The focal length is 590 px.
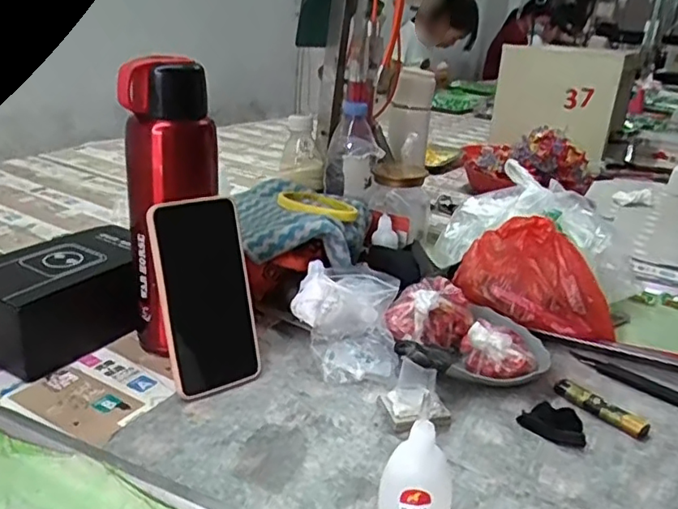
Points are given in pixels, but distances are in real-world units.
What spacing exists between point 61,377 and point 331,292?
0.247 meters

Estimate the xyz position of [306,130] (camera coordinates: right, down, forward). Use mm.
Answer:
(-41, -160, 763)

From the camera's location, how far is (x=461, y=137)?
5.746 feet

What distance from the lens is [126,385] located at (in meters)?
0.508

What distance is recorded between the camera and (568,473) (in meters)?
0.441

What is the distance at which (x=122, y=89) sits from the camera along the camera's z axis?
1.505 feet

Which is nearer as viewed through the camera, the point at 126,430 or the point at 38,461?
the point at 38,461

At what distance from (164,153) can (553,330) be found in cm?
40.7

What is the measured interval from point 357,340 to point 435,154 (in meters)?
0.853

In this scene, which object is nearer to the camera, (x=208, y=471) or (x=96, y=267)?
(x=208, y=471)

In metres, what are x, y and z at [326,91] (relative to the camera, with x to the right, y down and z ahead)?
(-0.019, -0.240, 0.875)

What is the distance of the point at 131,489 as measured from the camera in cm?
38.1

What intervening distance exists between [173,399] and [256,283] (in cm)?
16.5

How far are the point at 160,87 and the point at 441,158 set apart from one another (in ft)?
3.081

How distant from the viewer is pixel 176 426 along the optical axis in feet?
1.506

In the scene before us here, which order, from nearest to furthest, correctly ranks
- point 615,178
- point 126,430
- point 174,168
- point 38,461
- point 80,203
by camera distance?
1. point 38,461
2. point 126,430
3. point 174,168
4. point 80,203
5. point 615,178

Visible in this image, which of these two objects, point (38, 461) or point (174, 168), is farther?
point (174, 168)

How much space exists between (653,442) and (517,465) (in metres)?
0.121

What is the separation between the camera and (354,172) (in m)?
0.783

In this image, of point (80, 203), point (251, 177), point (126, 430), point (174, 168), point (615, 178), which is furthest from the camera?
point (615, 178)

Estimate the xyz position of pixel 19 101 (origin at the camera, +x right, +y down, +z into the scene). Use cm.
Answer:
(-120.7, -57.7, 224.0)

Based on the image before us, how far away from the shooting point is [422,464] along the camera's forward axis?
36.8 centimetres

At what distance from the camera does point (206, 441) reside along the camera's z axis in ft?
1.469
